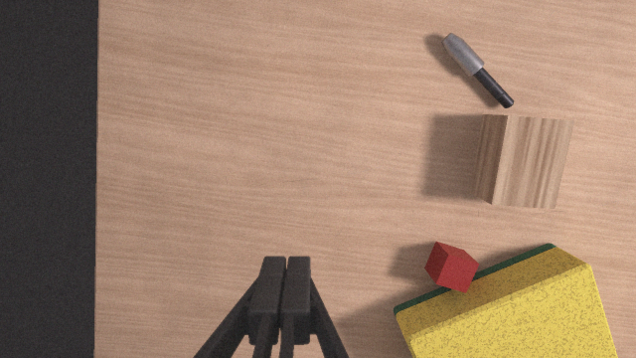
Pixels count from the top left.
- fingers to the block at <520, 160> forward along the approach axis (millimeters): 68
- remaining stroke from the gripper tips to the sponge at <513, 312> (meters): 0.058
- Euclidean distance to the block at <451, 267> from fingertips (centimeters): 12.2
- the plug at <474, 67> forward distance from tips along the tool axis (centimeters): 8.6
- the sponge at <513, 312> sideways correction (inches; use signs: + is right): 4.9
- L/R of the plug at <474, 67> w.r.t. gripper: right
